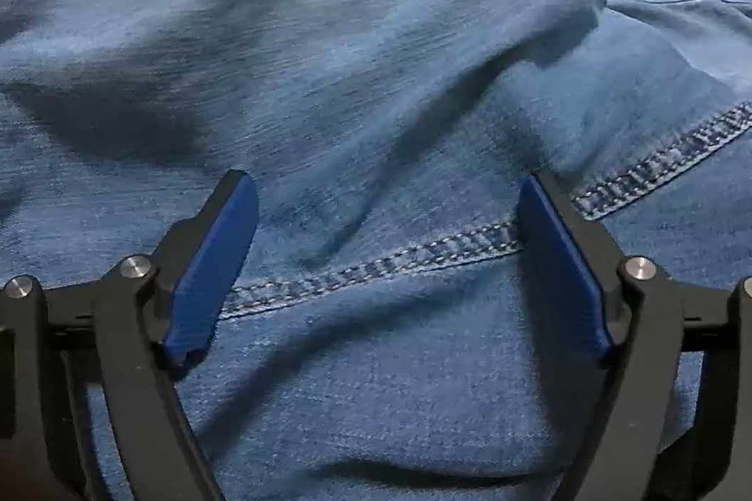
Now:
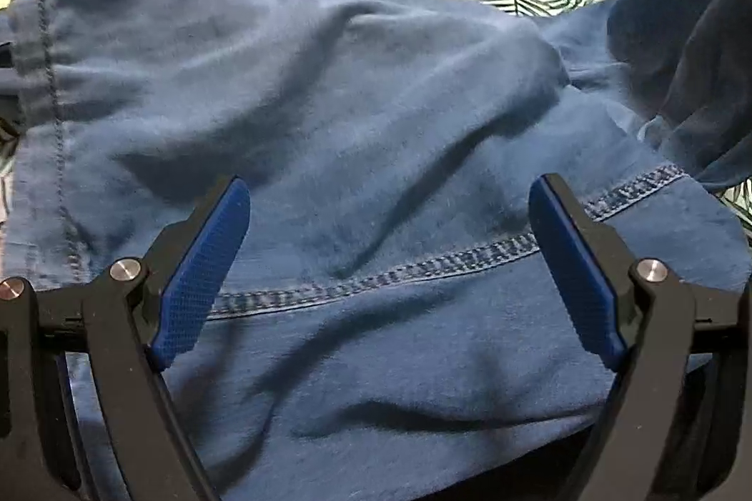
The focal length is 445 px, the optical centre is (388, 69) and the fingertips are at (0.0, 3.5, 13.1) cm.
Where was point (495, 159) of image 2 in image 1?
[529, 91]
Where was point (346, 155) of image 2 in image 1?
[320, 88]
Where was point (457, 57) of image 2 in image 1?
out of view
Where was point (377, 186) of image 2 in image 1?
[362, 132]
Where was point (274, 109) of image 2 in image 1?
[217, 17]
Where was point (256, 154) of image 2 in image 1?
[194, 86]
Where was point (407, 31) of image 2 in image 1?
out of view
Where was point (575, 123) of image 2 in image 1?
[628, 46]
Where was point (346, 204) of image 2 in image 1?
[319, 159]
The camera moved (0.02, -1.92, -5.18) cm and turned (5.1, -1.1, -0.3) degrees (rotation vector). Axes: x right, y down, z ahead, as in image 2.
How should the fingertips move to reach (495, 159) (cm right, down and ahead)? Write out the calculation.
Match in image 1: (529, 91)
Lens distortion: small
Corrected for the turn = (529, 91) rotated by (-5.1, 1.1, 0.3) degrees = (539, 132)
Disparity in x = 539 − 495 = 44 px
Pixels from centre = 539 − 388 = 151 px
Depth = (focal length × move right − pixels from centre × move ahead) ÷ disparity = (445 × 0.02 − 151 × (-5.18)) ÷ 44 = (8.9 − (-782.18)) ÷ 44 = 791.08 ÷ 44 = 18.0 cm
Right of the camera = (x − centre x) × depth ÷ focal length = (495 − 388) × 18.0 ÷ 445 = 4.3 cm
Down from the camera = (y − centre y) × depth ÷ focal length = (159 − 69) × 18.0 ÷ 445 = 3.6 cm
Offset = (right, down, depth) − fingertips = (4.3, 3.6, 18.0) − (0.0, 3.5, 13.1) = (4.3, 0.1, 4.9) cm
Between the fingers? no
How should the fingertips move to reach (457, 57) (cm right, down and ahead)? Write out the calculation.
Match in image 1: out of view, so can't triangulate
Estimated depth ≈ 20.1 cm
Right of the camera = (x − centre x) × depth ÷ focal length = (457 − 388) × 20.1 ÷ 445 = 3.1 cm
Down from the camera = (y − centre y) × depth ÷ focal length = (57 − 69) × 20.1 ÷ 445 = -0.5 cm
Offset = (right, down, depth) − fingertips = (3.1, -0.5, 20.1) − (0.0, 3.5, 13.1) = (3.1, -4.0, 7.0) cm
Between the fingers? no
